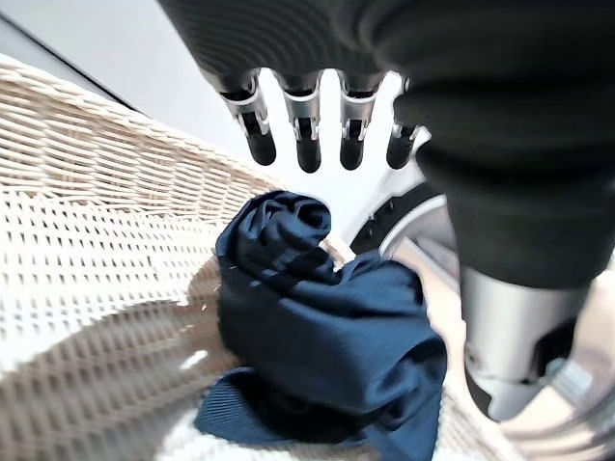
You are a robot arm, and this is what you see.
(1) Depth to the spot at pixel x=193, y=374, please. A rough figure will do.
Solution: 16 centimeters
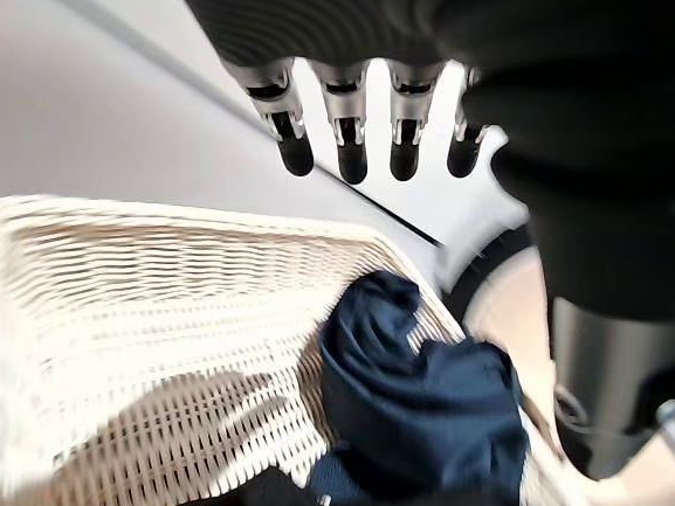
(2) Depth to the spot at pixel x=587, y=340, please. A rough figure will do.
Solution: 7 centimeters
